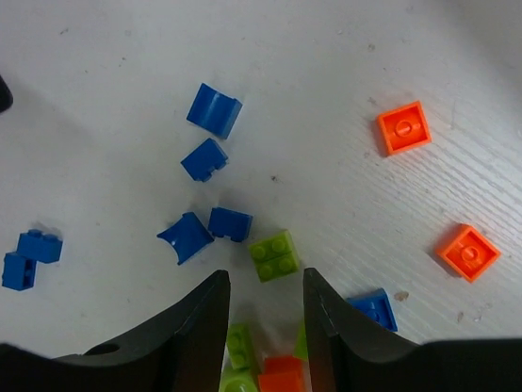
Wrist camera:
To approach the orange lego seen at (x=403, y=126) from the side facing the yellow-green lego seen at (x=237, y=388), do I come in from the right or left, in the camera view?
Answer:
left
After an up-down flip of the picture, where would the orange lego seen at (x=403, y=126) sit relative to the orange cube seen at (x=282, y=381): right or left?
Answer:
right
